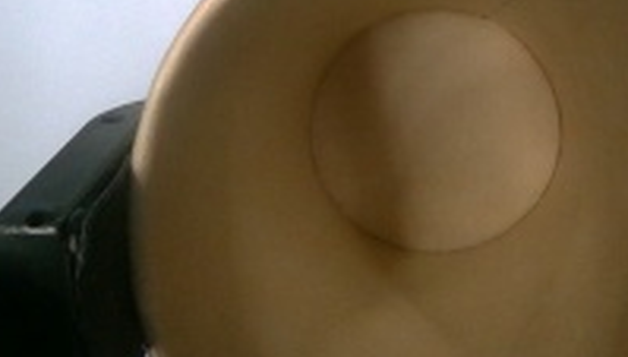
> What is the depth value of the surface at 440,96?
0.133 m, roughly.
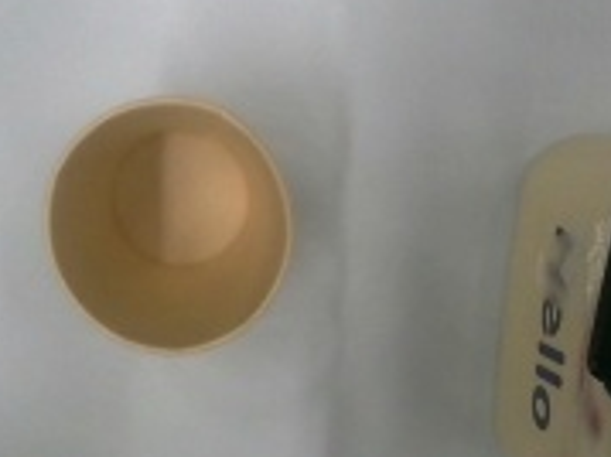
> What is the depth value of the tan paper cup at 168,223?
0.289 m, roughly.
